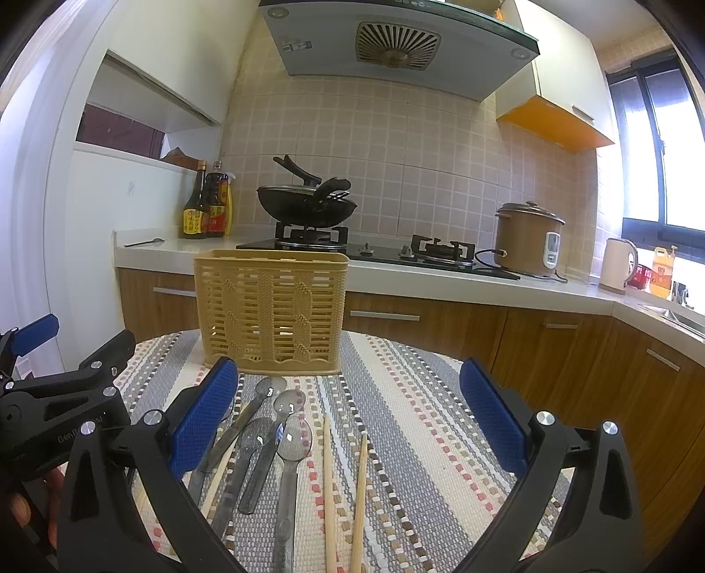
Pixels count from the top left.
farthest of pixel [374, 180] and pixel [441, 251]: Pixel [374, 180].
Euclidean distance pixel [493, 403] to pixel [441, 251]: 77.0cm.
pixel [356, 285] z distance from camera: 53.1cm.
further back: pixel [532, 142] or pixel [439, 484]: Pixel [532, 142].
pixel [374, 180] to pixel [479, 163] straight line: 49.6cm.
